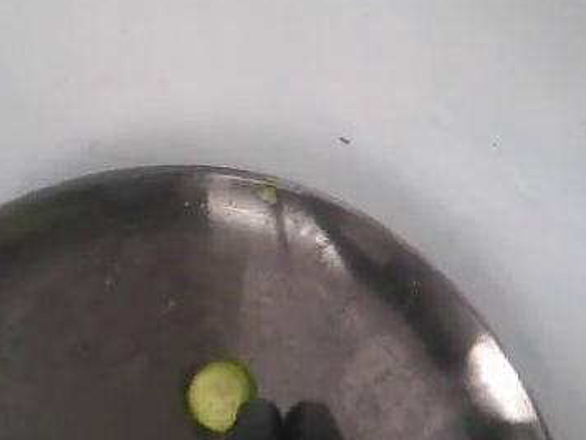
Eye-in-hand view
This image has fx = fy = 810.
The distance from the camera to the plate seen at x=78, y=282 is 0.260 metres.
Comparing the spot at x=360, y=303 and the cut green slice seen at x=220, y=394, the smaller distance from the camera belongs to the cut green slice seen at x=220, y=394.
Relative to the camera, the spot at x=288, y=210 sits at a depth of 0.298 metres.
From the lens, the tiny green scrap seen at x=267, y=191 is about 0.296 metres away.
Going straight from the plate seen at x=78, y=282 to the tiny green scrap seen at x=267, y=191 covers 0.076 metres.
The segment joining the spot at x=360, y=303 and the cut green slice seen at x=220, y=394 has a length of 0.070 metres.
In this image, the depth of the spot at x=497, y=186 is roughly 0.364 metres.
